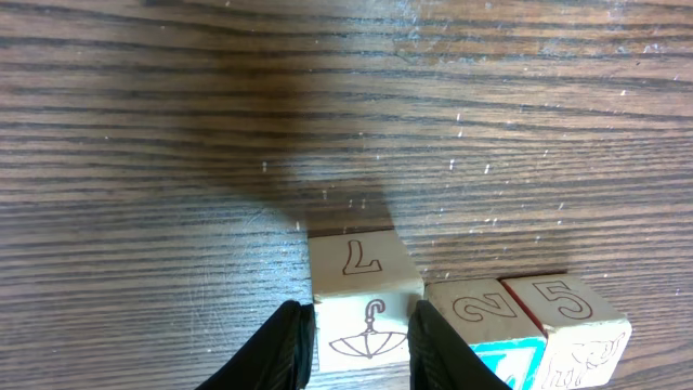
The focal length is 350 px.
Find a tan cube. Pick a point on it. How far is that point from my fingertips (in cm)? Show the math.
Where the fingertips would meet: at (344, 320), depth ≈ 9.5 cm
Tan cube: at (366, 277), depth ≈ 9.5 cm
Ahead = object depth - fingertip depth = 9.5 - 9.5 = 0.0 cm
Right of the fingertips ≈ 0.6 cm
Down from the fingertips ≈ -1.2 cm
Distance = √(ahead² + right² + down²) = √(0.0² + 0.6² + (-1.2)²) = 1.3 cm
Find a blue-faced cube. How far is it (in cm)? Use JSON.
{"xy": [474, 303], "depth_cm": 12.4}
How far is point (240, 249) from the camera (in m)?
0.116
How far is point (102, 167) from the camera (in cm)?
9.9
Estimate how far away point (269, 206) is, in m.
0.111
